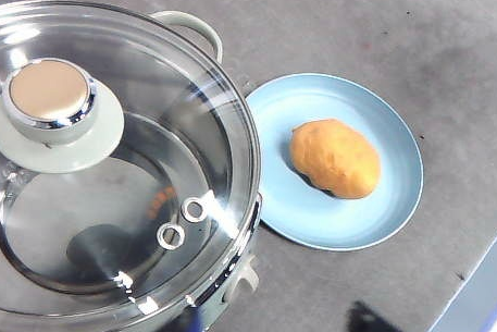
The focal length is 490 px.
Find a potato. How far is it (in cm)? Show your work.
Location: (334, 157)
Endpoints: (292, 132), (377, 183)
Span in pixels = √((377 − 292)² + (183 − 132)²) = 99 px
Real span ≈ 9.4 cm
Distance = focal length × real span / span in pixels = 490 × 9.4 / 99 = 46.5 cm
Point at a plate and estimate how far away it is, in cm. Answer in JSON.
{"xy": [399, 164], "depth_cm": 51.8}
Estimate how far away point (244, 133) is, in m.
0.35
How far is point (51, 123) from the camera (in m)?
0.26
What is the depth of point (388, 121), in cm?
53.1
